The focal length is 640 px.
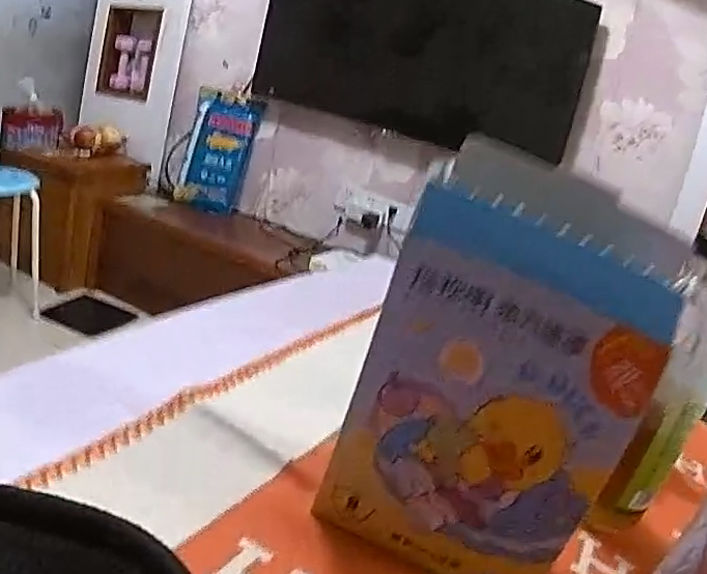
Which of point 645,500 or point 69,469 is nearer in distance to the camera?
point 69,469

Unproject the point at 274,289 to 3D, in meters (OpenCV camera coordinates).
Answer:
(-0.075, 0.003, 0.601)

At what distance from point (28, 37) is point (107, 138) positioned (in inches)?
60.35

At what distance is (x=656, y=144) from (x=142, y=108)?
1876mm

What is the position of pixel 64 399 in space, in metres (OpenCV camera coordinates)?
(-0.164, 0.061, 0.330)

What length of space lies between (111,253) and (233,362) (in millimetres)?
1969

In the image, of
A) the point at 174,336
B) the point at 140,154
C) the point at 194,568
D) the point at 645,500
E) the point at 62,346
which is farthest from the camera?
the point at 140,154

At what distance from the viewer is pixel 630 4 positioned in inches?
68.65

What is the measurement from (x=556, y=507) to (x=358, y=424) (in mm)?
100

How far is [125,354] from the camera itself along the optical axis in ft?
1.318

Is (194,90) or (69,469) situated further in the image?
(194,90)

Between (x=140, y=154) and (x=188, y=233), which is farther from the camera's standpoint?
(x=140, y=154)

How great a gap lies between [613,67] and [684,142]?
11.94 inches

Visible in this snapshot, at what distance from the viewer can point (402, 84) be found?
2.033 meters

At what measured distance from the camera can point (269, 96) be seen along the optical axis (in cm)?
223.8

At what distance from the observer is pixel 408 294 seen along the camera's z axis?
265 mm

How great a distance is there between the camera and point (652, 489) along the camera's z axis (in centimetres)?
37.3

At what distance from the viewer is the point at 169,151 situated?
96.08 inches

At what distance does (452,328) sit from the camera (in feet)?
0.865

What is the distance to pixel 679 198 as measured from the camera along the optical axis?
1708 mm

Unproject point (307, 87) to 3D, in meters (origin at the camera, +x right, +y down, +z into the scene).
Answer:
(-0.129, -0.708, 2.171)

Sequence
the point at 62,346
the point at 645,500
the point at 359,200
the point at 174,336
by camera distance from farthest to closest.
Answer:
the point at 359,200, the point at 62,346, the point at 174,336, the point at 645,500

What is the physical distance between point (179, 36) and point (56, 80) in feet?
5.251
